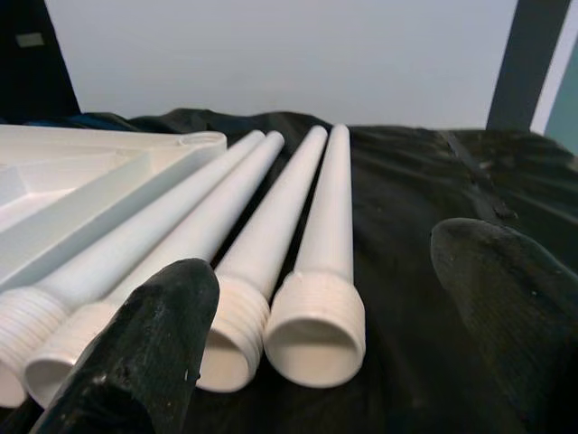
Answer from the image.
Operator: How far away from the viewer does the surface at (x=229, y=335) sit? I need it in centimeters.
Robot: 17.3
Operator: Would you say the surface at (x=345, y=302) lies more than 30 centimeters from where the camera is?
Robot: No.
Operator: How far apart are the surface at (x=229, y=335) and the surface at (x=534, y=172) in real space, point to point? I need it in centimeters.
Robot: 46.6
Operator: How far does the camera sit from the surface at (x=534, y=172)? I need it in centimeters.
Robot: 46.7
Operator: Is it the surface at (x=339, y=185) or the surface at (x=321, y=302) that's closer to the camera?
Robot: surface at (x=321, y=302)
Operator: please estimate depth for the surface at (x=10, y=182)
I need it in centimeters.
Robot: 36.8
